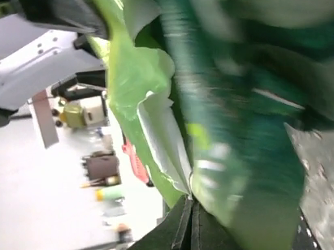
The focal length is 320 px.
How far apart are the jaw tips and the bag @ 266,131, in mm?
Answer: Approximately 57 mm.
